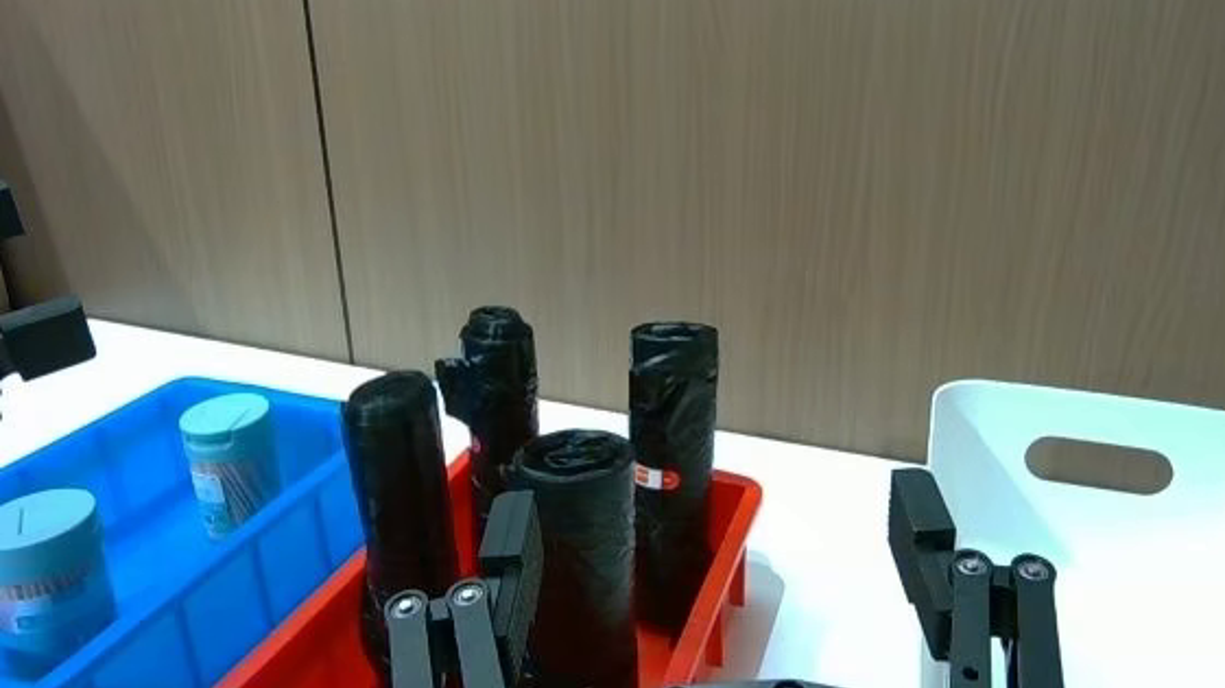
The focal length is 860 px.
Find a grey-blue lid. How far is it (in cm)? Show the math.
Pixel: (51, 529)
Endpoints: (50, 490), (50, 575)
Apparent size = 575 - 490 = 85 px
Real size ≈ 4.3 cm
Distance = focal length · real size / apparent size = 860 · 4.3 / 85 = 43.5 cm
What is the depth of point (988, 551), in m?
0.518
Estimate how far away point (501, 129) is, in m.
0.647
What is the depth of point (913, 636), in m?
0.465
